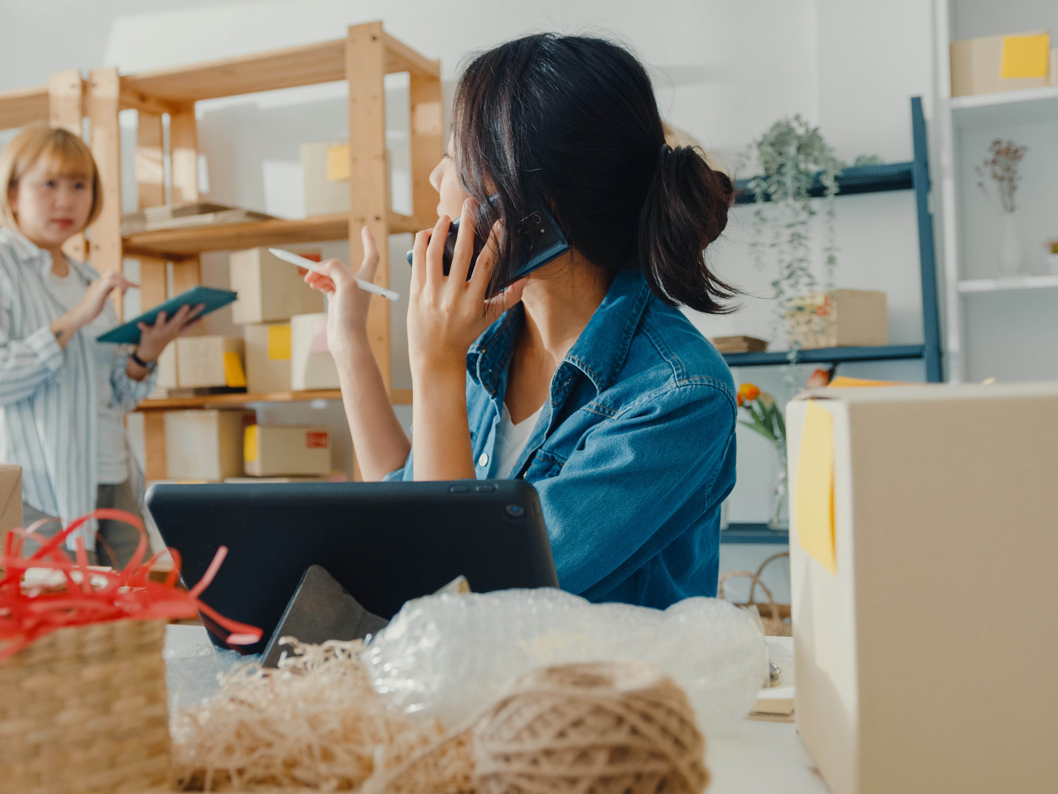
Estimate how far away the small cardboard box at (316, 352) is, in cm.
270.5
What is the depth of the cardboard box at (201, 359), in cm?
284.8
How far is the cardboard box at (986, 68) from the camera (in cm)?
240.6
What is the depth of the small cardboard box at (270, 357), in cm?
281.1
